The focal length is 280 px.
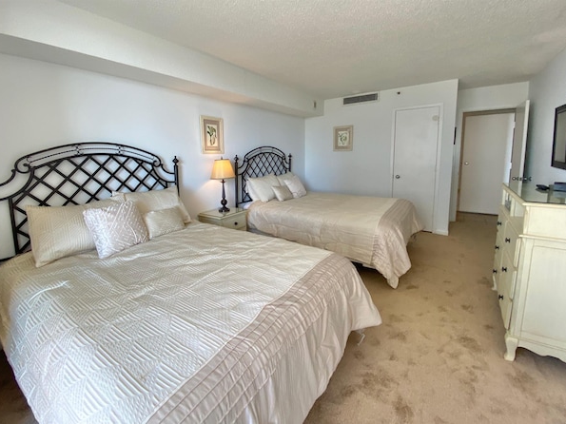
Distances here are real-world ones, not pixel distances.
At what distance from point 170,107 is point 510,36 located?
3.35 meters

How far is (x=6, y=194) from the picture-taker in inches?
76.9

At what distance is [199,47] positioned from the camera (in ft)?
8.71

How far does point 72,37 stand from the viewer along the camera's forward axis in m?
1.91

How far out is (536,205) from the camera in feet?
5.56

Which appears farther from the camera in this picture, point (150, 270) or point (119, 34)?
point (119, 34)

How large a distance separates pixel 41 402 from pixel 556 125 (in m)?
4.29

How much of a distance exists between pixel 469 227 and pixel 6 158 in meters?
6.09

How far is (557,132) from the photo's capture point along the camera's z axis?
2.78 meters

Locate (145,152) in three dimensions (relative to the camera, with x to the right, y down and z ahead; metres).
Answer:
(-1.39, -0.60, 2.80)

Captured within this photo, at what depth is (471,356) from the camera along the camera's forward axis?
6.30ft

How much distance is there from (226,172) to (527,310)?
115 inches

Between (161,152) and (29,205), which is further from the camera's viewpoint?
(161,152)

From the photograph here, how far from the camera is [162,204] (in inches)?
102

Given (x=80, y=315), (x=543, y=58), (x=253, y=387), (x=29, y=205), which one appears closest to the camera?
(x=253, y=387)

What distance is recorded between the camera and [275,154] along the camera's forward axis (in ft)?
15.6

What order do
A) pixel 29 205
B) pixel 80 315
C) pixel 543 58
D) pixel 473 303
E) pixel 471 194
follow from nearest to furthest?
pixel 80 315
pixel 29 205
pixel 473 303
pixel 543 58
pixel 471 194

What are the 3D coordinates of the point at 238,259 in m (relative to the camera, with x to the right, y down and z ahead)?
(-0.29, 0.31, 1.83)

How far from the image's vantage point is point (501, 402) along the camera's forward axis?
1.57 metres

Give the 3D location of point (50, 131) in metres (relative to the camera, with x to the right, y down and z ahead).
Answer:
(-1.80, -0.62, 2.14)

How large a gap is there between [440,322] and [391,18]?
2.45 meters

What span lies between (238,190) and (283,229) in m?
1.04

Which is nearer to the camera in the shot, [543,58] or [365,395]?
[365,395]
